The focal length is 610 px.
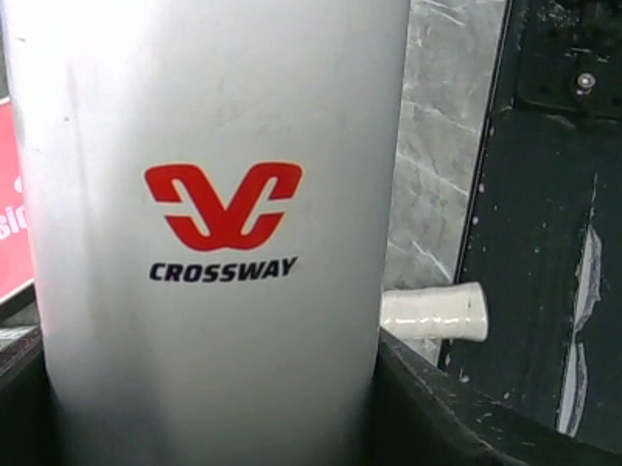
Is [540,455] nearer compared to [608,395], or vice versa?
[540,455]

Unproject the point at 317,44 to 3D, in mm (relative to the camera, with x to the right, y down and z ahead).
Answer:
(1, -23, 77)

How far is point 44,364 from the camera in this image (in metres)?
0.107

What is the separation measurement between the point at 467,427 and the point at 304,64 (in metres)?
0.053

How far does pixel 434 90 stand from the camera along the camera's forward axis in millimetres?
396

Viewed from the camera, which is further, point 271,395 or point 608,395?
point 608,395

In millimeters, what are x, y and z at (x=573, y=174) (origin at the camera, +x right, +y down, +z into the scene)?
(150, -33, 368)

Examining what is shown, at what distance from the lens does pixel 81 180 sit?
7.9 cm

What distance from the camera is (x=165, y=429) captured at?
91 millimetres

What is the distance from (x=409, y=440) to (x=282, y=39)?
64 mm

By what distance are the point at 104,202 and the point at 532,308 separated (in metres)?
0.306

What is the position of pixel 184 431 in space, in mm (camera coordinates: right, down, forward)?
(-20, 31, 91)

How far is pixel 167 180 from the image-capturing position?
78 millimetres

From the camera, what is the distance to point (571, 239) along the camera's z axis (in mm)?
355

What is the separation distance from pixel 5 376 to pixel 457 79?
354 mm

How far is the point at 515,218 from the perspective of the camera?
1.189ft

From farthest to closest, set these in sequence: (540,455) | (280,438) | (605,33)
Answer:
1. (605,33)
2. (280,438)
3. (540,455)

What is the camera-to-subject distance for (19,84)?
8.0 cm

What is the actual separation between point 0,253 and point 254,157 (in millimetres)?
312

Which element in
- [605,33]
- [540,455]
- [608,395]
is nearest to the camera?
[540,455]

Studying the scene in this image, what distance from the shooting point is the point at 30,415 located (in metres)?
0.100

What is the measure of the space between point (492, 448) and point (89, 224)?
0.195 feet

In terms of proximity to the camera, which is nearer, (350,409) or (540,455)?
(540,455)
